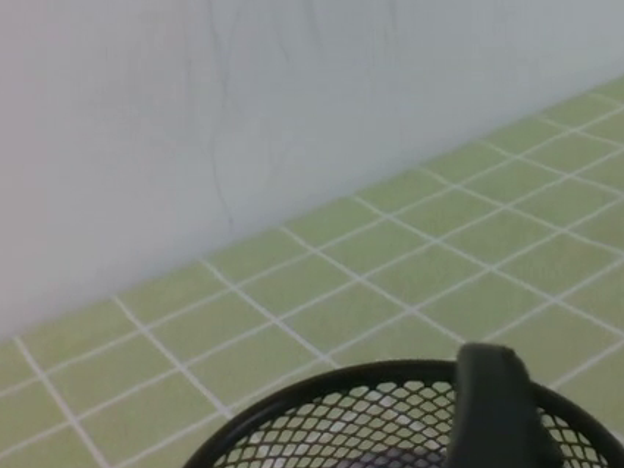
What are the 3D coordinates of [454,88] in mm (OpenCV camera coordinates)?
(88, -90, 544)

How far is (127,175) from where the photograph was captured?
0.449m

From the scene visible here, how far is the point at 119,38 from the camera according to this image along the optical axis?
42.2cm

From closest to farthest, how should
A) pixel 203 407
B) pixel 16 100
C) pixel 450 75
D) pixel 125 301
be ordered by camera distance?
pixel 203 407 < pixel 16 100 < pixel 125 301 < pixel 450 75

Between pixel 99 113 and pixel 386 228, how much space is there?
0.160 meters

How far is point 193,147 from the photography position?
1.519ft

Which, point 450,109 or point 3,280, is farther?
point 450,109

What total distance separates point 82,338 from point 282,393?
0.247 m

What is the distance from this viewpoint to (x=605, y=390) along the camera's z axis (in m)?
0.335

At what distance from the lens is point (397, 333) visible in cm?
39.0

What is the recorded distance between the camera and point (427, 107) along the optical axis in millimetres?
538

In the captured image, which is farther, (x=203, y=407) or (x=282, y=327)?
(x=282, y=327)

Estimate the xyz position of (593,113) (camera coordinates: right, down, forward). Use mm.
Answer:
(181, -77, 566)

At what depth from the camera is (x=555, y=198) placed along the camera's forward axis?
1.558 feet

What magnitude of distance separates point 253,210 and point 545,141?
7.37 inches

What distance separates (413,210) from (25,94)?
0.209 meters

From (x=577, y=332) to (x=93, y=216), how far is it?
238 mm

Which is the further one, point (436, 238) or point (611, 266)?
point (436, 238)

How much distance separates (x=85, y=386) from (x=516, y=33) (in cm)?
33.8

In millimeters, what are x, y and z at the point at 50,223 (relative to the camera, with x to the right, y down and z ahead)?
(-126, -5, 437)

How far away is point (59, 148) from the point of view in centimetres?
42.6

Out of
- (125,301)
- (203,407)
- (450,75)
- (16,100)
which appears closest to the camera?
(203,407)

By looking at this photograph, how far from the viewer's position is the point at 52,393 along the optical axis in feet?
1.296
